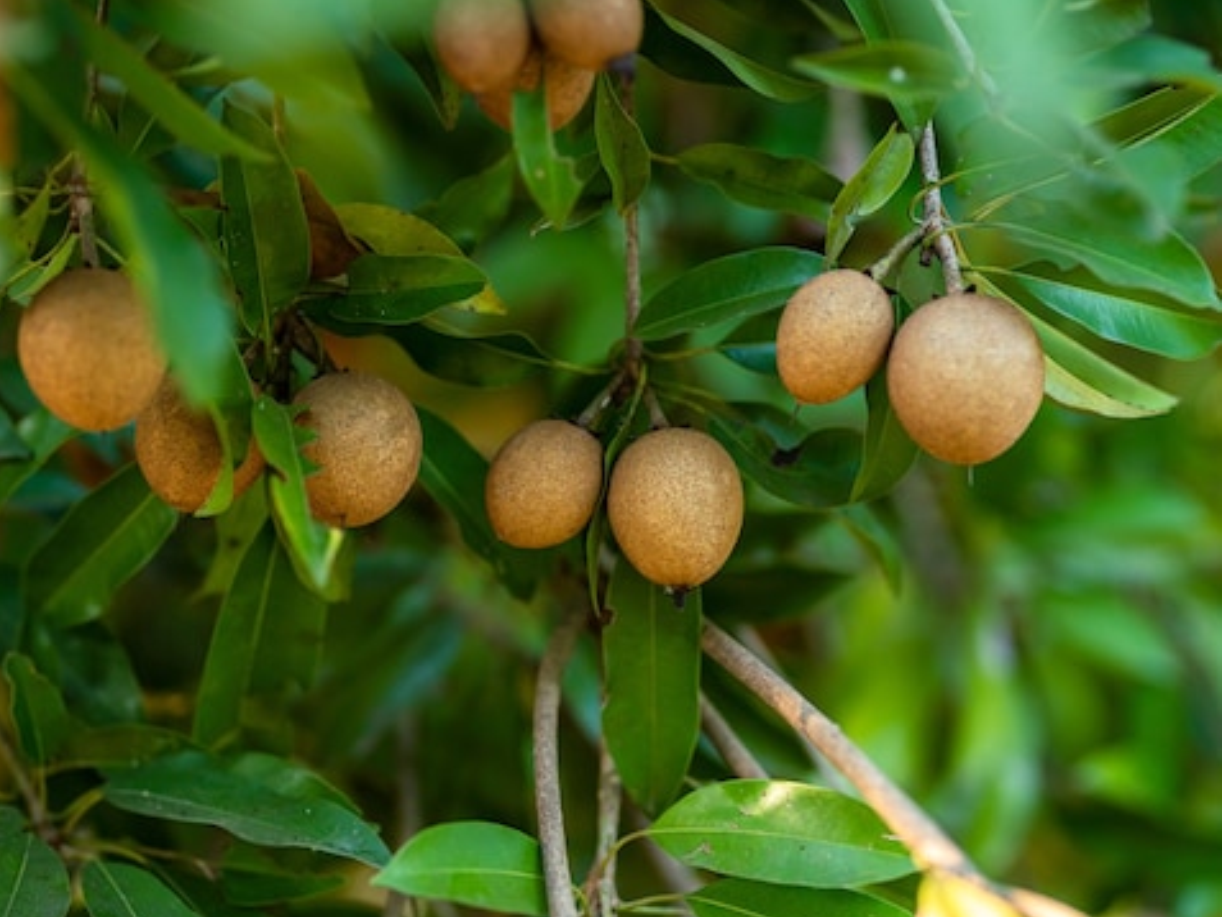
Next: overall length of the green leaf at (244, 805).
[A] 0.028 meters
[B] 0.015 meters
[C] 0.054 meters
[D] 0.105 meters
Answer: D
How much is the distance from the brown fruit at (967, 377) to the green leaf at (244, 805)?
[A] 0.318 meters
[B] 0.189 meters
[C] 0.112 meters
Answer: A
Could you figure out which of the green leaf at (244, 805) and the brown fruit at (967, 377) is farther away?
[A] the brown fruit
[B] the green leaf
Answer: B
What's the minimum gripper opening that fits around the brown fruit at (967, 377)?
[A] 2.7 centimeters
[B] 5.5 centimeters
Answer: B
